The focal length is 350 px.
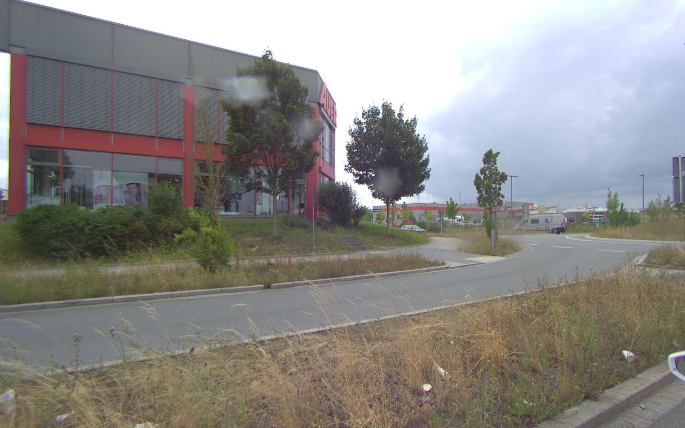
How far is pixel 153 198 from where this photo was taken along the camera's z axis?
14.7 metres

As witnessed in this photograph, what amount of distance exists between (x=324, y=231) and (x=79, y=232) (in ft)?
36.6

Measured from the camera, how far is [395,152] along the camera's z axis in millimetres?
20120

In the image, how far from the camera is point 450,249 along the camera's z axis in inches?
671

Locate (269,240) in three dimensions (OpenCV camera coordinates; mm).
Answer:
(-3695, 1128, 17081)

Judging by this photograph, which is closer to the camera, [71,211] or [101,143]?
[71,211]

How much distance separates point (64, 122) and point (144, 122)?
377 centimetres

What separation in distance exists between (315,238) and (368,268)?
785 cm

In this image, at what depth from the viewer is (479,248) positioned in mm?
16507

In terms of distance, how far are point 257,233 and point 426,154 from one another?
1085 centimetres

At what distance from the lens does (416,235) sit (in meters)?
24.6

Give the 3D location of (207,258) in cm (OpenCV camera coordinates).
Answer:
(-364, 107, 930)

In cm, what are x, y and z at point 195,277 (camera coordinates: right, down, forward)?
(-349, 136, 819)

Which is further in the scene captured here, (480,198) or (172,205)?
(480,198)

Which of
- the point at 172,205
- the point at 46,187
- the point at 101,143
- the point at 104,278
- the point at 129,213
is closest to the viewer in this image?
the point at 104,278

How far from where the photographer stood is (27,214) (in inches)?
456

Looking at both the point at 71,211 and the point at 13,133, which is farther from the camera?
the point at 13,133

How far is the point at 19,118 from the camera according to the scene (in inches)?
708

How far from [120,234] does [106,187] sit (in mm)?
8806

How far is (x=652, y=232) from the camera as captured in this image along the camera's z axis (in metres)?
22.2

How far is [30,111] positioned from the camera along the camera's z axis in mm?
18109

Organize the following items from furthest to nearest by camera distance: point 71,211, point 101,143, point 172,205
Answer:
1. point 101,143
2. point 172,205
3. point 71,211

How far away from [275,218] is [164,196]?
7.19 m
